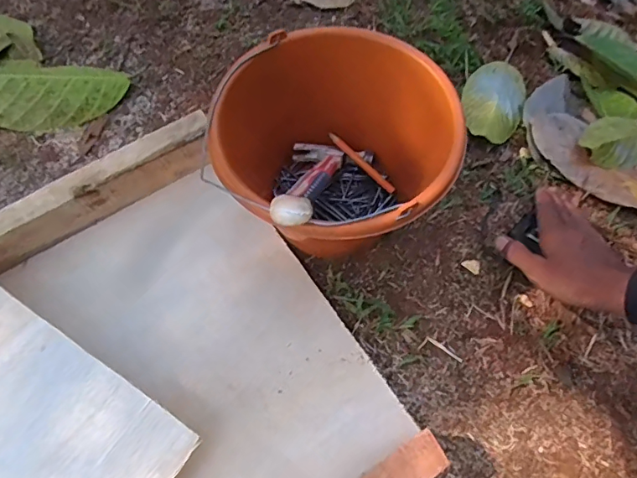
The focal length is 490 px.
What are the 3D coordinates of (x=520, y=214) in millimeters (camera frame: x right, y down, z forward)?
(260, -32, 634)

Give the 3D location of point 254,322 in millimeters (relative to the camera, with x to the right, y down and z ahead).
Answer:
(-72, 94, 556)

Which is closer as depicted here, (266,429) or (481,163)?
(266,429)

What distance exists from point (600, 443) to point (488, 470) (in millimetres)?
121

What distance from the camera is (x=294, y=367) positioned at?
531mm

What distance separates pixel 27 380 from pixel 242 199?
0.277 meters

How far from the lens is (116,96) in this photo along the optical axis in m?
0.721

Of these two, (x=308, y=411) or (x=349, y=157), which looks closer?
(x=308, y=411)

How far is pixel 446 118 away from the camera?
50.4 cm

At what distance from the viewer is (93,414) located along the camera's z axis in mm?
464

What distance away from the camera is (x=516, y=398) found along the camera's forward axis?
0.529 m

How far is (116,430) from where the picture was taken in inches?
17.95

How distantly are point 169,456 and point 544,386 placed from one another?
1.280 ft

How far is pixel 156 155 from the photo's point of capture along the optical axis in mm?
608

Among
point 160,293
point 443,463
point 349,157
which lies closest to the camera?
point 443,463

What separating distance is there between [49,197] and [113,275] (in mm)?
123

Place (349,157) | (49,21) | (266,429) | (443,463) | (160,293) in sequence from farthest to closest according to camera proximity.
(49,21)
(349,157)
(160,293)
(266,429)
(443,463)

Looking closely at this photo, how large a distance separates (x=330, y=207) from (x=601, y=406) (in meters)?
0.366

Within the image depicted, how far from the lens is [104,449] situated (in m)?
0.450

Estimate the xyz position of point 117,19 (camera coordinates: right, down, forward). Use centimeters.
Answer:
(-33.2, -36.2, 81.5)

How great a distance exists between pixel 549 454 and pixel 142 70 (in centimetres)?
73.5

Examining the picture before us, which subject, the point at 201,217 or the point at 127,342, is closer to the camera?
the point at 127,342

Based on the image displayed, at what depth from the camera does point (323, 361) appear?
21.06 inches
